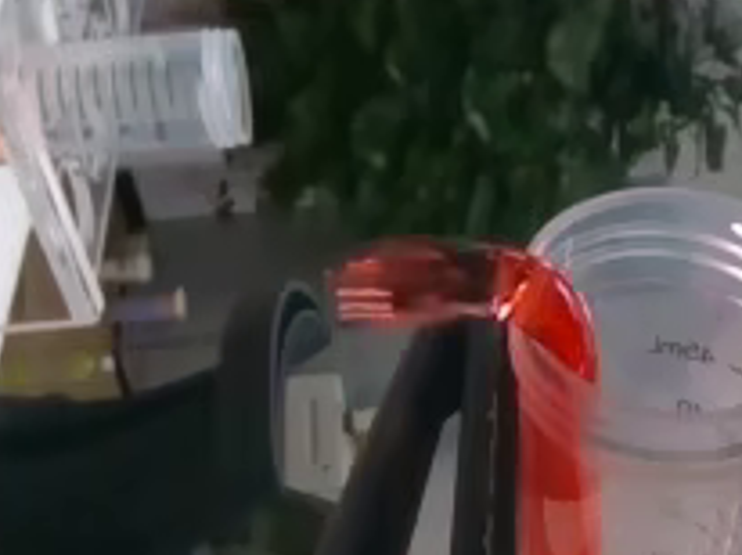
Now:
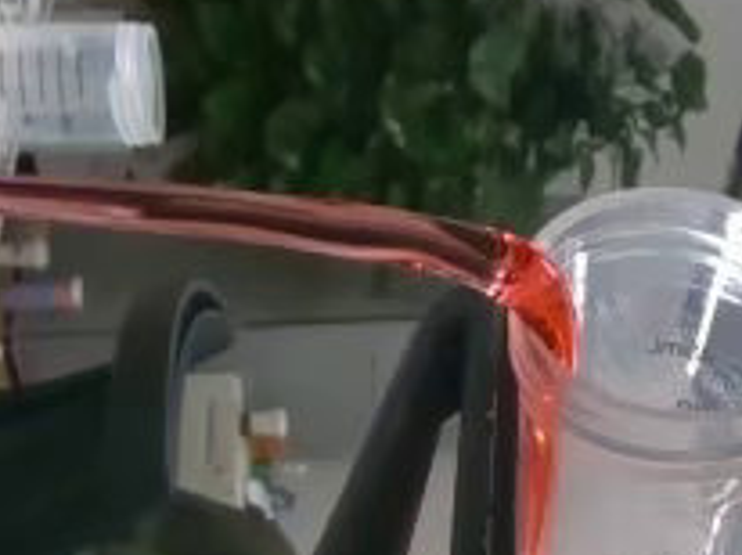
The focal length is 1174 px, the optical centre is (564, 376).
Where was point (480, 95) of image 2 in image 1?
[560, 82]
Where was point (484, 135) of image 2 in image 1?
[567, 122]
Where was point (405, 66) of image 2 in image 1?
[484, 59]
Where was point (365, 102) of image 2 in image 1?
[447, 97]
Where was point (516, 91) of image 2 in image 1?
[596, 76]
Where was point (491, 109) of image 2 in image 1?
[572, 96]
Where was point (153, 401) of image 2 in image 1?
[257, 402]
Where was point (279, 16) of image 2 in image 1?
[357, 17]
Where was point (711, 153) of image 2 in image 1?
out of view
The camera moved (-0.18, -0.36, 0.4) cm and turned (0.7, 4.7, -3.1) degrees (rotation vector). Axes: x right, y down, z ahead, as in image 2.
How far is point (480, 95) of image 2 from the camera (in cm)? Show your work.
Match in image 1: (560, 82)
Lens distortion: small
Corrected for the turn = (560, 82) rotated by (-0.7, -4.7, 3.1) degrees = (479, 94)
Shift in x = 479 − 480 = -1 px, too small to triangulate
Estimated depth ≈ 280.7 cm
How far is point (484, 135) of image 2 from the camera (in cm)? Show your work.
Match in image 1: (567, 122)
Lens distortion: small
Corrected for the turn = (567, 122) rotated by (-0.7, -4.7, 3.1) degrees = (484, 134)
Shift in y = 134 − 135 = -1 px, too small to triangulate
Estimated depth ≈ 292.4 cm
